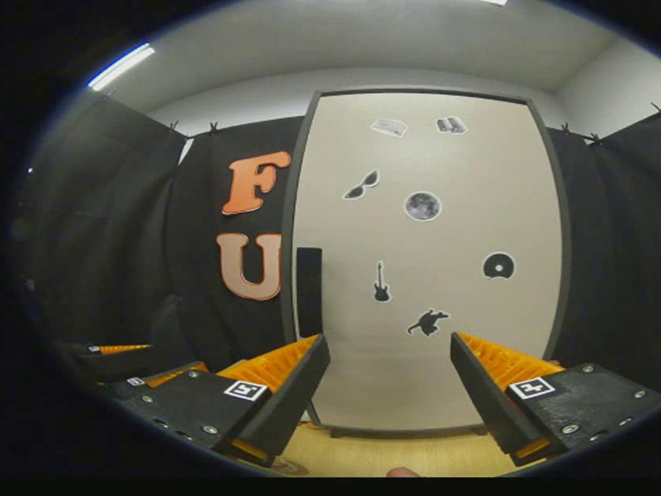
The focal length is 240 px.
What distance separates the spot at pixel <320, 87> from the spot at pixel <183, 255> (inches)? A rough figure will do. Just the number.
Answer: 44
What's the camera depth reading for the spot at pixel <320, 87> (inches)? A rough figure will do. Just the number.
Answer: 39
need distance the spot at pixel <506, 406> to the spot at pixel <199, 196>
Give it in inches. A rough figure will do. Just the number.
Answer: 42
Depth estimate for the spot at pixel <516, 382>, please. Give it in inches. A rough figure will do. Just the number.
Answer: 2
